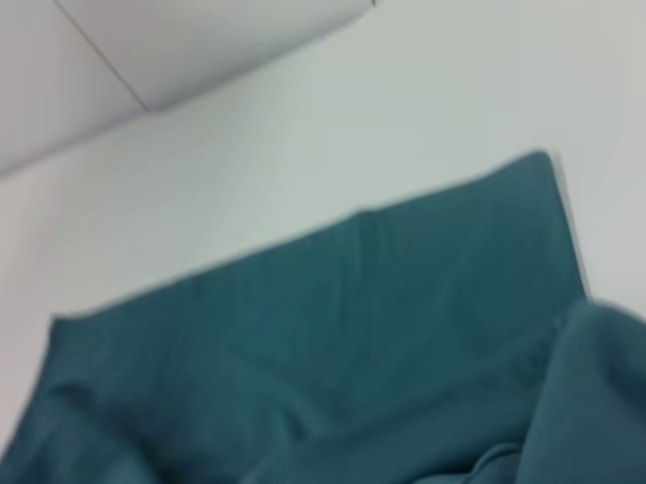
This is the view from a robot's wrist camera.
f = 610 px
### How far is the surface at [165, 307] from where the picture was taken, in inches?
24.3 inches

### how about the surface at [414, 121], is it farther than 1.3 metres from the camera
Nope

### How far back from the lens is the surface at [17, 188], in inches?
41.7 inches

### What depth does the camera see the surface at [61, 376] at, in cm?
62.8 centimetres

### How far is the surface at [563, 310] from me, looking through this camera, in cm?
40.2 centimetres

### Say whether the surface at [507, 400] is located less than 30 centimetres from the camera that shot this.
Nope

